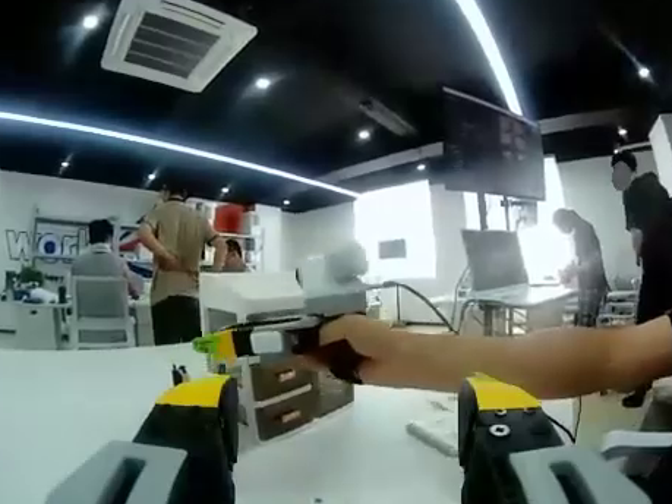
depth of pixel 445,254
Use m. 4.98 m
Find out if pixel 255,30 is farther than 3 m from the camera No
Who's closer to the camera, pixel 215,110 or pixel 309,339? Pixel 309,339
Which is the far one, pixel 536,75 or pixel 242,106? Pixel 242,106
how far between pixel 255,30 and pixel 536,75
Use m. 2.76 m
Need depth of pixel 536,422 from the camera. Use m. 0.06 m
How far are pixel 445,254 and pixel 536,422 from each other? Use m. 5.23 m
